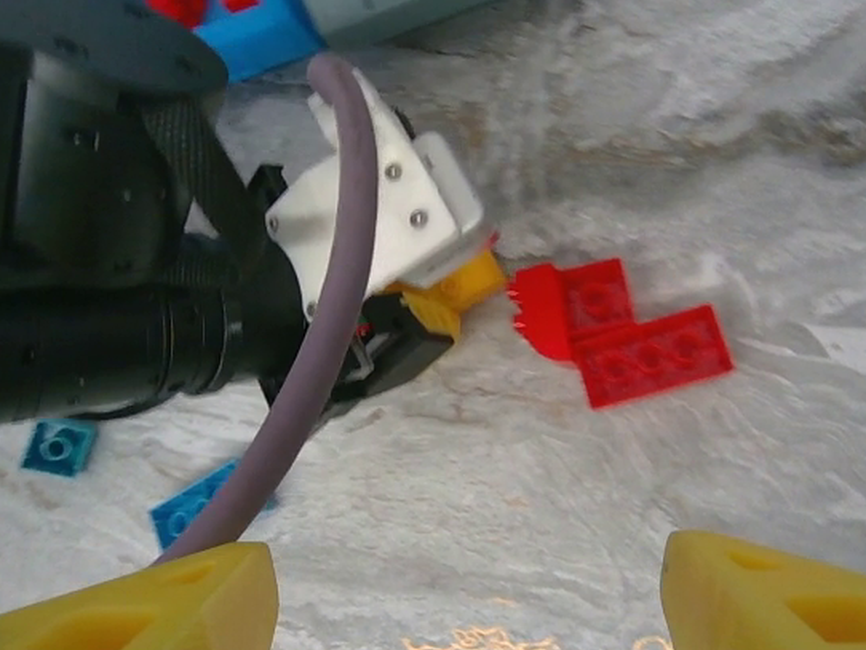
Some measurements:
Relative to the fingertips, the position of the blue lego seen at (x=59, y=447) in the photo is higher.
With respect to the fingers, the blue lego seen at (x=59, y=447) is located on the left.
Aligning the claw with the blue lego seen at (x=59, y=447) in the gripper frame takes 0.249 metres to the left and 0.158 metres down.
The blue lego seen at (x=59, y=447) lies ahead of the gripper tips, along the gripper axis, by 0.247 metres.
